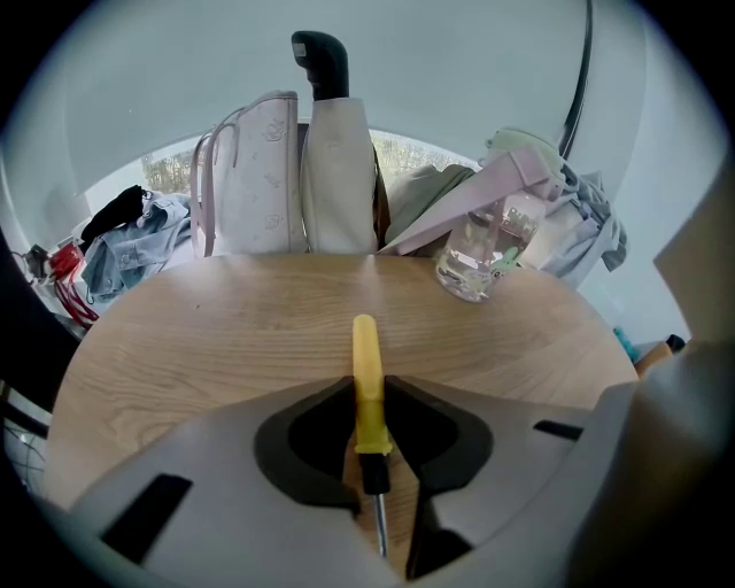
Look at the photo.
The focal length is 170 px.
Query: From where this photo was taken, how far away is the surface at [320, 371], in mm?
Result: About 111 millimetres
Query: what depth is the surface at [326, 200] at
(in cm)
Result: About 19 centimetres
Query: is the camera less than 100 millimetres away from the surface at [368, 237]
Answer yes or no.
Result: No
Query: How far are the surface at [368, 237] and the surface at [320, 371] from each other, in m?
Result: About 0.18 metres
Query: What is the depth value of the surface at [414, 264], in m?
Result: About 0.22 metres
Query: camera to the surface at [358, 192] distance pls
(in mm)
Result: About 187 millimetres
